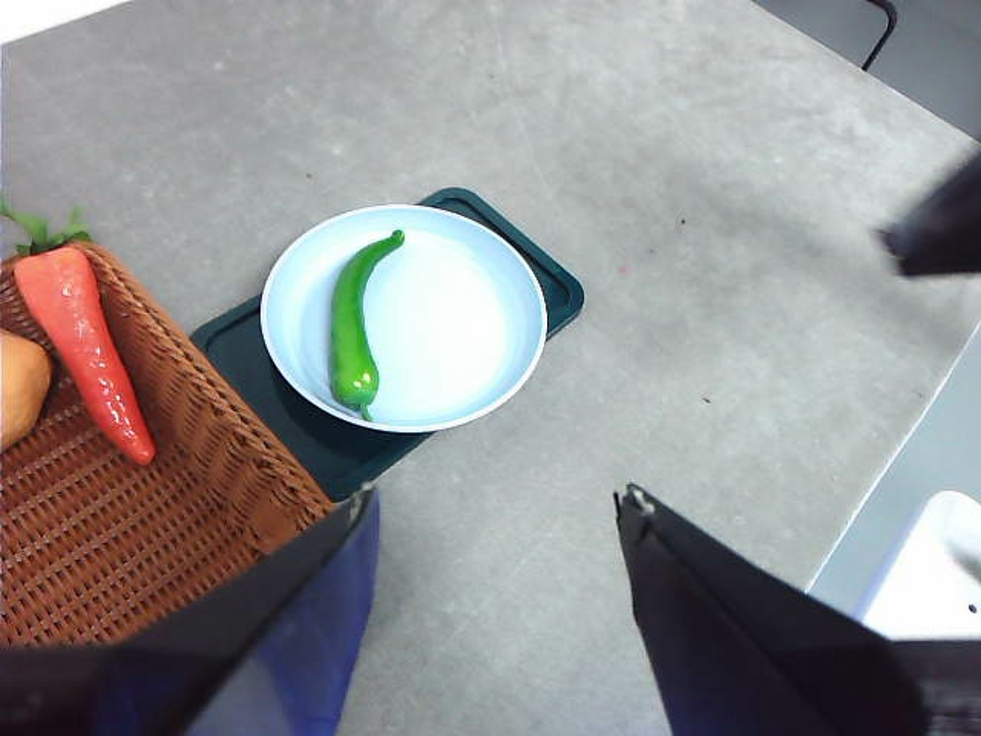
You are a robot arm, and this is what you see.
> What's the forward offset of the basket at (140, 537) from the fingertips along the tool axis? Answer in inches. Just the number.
9.2
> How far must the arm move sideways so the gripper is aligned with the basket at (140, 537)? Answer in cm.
left by 20.6
